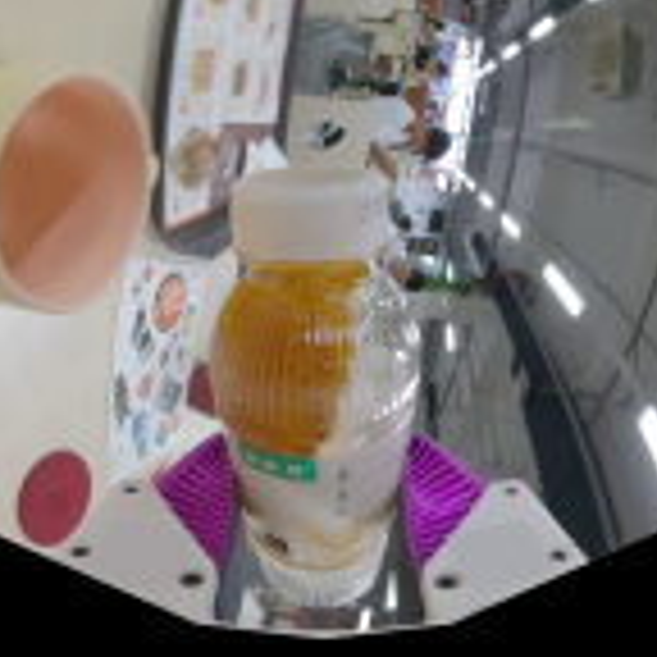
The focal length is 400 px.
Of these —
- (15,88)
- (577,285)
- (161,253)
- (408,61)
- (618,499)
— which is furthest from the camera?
(577,285)

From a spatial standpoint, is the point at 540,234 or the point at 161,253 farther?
the point at 540,234

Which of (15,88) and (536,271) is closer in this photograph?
(15,88)

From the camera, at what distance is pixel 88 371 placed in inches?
10.16

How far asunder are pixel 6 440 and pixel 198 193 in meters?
0.28

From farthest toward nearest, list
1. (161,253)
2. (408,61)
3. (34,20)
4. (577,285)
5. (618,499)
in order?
(577,285) → (408,61) → (618,499) → (161,253) → (34,20)

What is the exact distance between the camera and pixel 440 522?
0.288 feet

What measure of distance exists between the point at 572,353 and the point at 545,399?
90.3 centimetres

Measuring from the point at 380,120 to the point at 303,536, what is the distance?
2.54 meters

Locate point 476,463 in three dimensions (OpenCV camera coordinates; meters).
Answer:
(2.433, 2.293, 6.054)

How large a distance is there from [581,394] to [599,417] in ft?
1.74

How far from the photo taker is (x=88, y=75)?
3.57 inches

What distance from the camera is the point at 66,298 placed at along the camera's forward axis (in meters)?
0.12

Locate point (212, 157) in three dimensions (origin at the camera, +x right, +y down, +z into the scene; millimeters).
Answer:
(-113, -162, 348)

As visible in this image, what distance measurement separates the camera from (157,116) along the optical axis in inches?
9.93

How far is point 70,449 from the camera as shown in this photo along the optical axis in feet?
0.80

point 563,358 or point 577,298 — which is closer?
point 577,298

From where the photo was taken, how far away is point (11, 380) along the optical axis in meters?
0.18

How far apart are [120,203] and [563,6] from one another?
22.155 feet

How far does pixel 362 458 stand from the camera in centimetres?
9.2

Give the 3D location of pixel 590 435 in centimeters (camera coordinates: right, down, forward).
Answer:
(297.4, 133.3, 371.2)

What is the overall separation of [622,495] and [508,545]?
4.39 m

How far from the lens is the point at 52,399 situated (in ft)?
0.72
